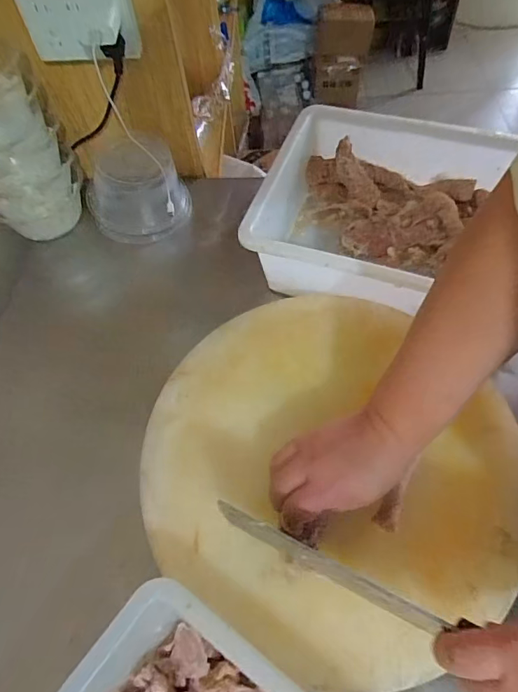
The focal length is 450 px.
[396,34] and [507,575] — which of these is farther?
[396,34]

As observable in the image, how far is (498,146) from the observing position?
0.652m

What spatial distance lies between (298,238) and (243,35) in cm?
141.6

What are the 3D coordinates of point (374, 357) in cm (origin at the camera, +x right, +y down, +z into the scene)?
(14.3, 1.3, 55.3)

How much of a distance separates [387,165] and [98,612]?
2.419 ft

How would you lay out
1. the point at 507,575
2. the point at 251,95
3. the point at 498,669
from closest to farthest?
the point at 498,669 → the point at 507,575 → the point at 251,95

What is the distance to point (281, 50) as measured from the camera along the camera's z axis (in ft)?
5.829

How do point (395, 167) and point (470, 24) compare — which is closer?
point (395, 167)

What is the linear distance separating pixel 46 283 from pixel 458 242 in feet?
2.250

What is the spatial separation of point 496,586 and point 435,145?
583 millimetres

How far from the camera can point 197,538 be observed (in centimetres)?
46.7

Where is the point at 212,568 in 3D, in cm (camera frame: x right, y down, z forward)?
(-4.5, 21.6, 45.4)

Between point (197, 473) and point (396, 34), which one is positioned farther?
point (396, 34)

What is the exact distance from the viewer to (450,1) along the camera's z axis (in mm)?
1966

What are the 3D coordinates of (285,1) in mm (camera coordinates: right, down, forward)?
(101, -1312, 1633)

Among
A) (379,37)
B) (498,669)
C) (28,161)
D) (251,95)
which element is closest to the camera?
(498,669)

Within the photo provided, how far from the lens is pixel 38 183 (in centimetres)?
66.9

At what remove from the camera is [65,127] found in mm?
725

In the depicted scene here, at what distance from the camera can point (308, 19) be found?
1.714 metres

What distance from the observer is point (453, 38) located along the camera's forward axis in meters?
2.120

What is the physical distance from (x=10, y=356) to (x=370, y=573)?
0.635 m

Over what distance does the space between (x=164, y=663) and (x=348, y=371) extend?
1.140 feet

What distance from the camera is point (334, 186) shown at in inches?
29.06
